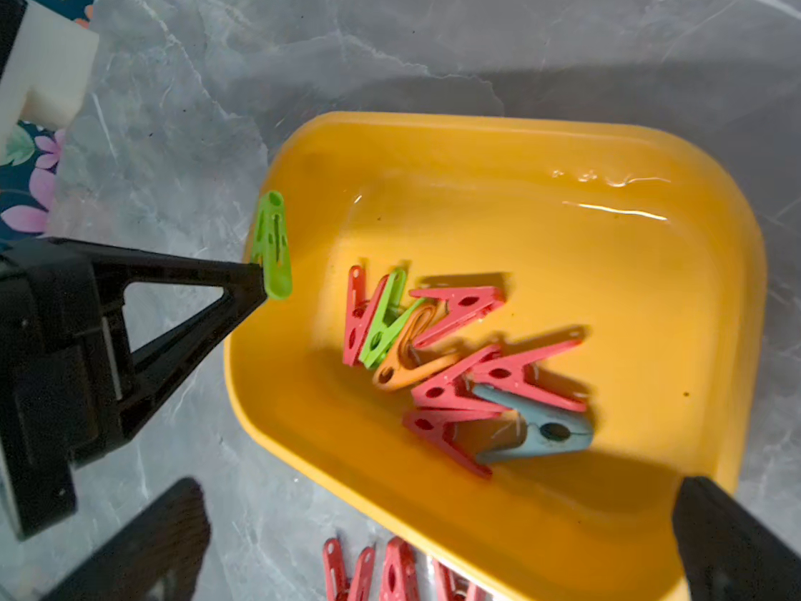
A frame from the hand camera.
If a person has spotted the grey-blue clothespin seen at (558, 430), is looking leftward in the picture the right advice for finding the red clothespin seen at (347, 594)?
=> Yes
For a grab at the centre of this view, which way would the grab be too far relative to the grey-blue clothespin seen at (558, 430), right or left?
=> Left
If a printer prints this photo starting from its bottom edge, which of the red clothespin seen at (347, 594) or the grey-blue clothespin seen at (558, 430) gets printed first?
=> The red clothespin
